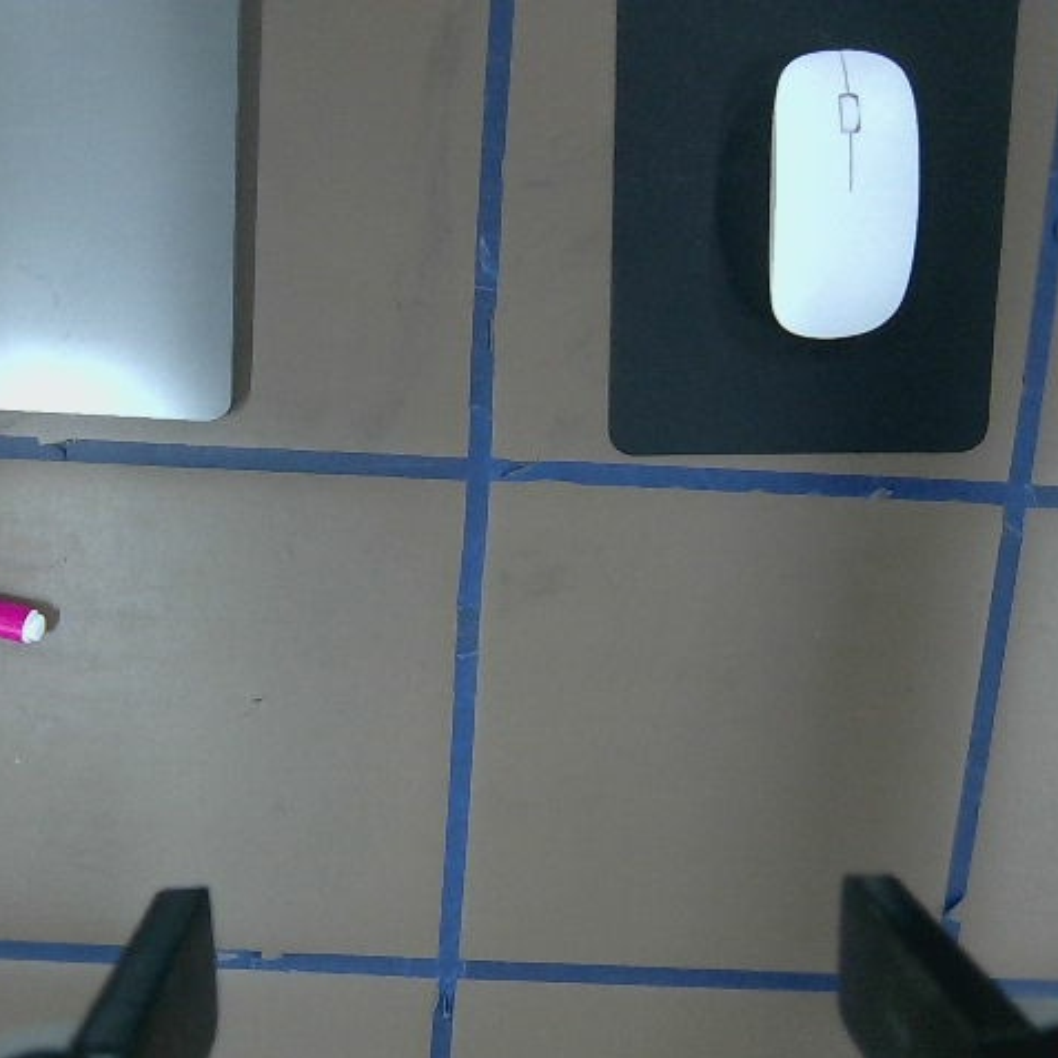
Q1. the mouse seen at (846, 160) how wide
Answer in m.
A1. 0.060

